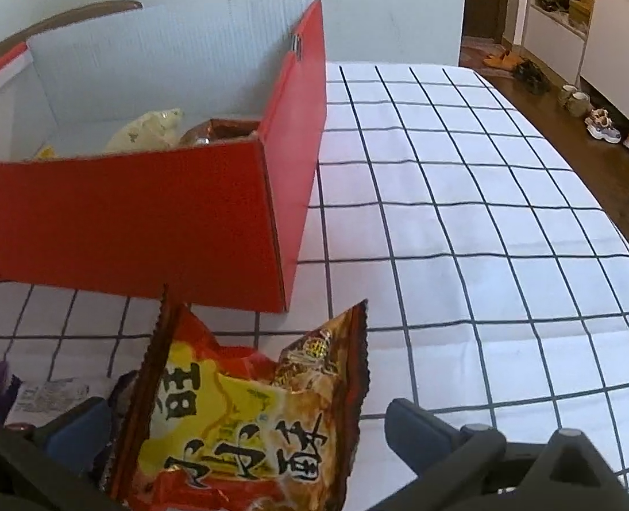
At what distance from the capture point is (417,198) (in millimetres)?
280

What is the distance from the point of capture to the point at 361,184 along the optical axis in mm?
290

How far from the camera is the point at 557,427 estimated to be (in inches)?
6.82

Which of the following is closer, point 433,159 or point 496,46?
point 433,159

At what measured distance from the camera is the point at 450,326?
21.3 centimetres

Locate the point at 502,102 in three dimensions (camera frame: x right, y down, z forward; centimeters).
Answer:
(19.2, -15.6, 38.3)

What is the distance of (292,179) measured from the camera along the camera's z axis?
20.4cm

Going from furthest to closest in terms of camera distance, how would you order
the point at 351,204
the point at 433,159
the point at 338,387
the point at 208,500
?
1. the point at 433,159
2. the point at 351,204
3. the point at 338,387
4. the point at 208,500

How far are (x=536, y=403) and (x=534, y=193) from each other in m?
0.168

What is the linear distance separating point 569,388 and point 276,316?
0.162 metres

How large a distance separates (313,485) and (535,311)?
0.544 feet

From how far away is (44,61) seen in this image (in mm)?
313

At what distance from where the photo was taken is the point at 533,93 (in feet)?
6.776

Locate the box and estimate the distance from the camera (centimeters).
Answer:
(99, 221), 17.1 centimeters

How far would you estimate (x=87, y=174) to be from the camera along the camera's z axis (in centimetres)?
14.6

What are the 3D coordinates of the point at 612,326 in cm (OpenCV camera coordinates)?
(18.3, 3.6, 21.1)

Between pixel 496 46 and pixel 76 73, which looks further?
pixel 496 46

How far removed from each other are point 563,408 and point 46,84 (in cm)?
47.6
